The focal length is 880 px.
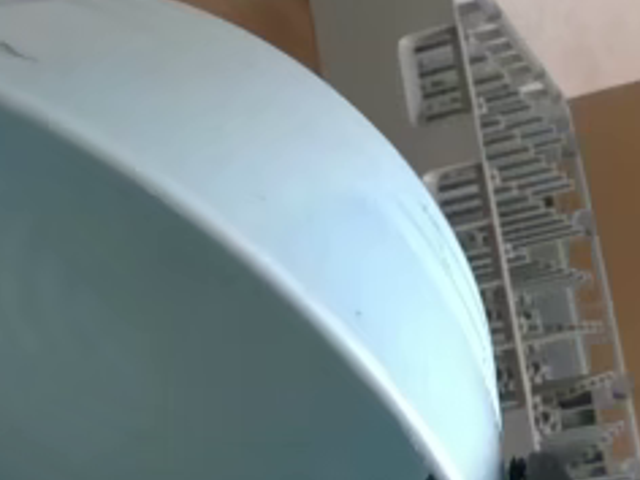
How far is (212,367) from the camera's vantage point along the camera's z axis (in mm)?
145

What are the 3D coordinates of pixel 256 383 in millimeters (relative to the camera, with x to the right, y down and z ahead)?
(-9, 22, 143)

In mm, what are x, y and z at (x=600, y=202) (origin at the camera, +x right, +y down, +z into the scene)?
(383, -51, 1159)

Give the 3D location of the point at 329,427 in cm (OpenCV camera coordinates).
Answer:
(0.2, 2.9, 13.9)

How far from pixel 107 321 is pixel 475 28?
64.9cm

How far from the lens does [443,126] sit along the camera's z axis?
56.9cm

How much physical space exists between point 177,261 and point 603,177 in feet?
3.631

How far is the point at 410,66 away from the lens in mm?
583

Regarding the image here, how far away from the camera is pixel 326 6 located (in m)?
0.612

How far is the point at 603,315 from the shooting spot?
97.5 centimetres

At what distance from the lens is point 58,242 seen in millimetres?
138

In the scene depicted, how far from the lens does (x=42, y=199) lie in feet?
0.438

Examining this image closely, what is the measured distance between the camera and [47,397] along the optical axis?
0.500 ft

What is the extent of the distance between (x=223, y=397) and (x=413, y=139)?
446mm

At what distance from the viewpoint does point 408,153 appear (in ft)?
1.890
